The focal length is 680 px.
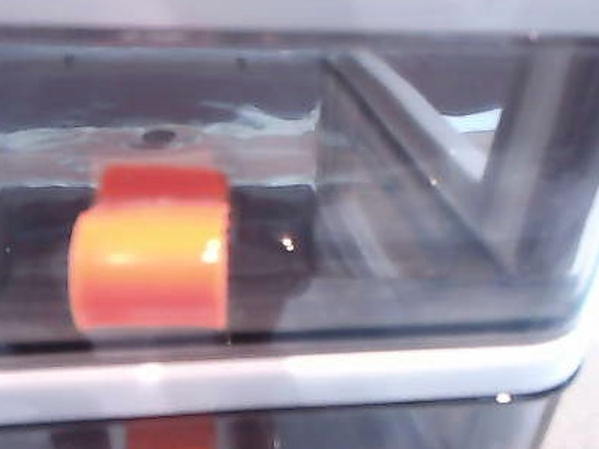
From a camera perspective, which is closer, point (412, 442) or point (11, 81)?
point (11, 81)

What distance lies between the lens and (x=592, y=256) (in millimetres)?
107

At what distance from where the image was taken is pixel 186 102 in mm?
81

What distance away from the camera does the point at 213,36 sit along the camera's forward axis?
7.4 cm

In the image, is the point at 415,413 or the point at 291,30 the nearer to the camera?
the point at 291,30

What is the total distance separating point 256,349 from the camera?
9.6 centimetres

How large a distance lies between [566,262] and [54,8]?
0.264ft

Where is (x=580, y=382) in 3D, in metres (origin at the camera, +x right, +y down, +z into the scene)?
(0.077, 0.044, 0.191)

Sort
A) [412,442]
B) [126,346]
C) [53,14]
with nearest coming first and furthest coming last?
[53,14] < [126,346] < [412,442]

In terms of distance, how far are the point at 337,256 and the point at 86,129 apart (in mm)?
38

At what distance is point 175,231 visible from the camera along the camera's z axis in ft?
0.239

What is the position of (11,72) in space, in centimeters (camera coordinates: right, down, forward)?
(-3.2, -1.7, 7.5)

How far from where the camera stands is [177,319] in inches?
2.88

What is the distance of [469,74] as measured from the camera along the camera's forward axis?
8.8cm

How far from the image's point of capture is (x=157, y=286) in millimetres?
70

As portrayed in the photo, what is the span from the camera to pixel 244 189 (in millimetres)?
88

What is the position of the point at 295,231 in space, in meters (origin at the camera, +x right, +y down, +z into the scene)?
(-0.001, 0.001, 0.093)

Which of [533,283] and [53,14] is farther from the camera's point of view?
[533,283]

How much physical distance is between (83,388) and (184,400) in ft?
0.046

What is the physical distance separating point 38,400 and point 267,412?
3.3 cm

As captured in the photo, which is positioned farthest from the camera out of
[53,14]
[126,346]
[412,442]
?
[412,442]

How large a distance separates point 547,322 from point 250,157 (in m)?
0.056

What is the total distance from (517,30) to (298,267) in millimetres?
40
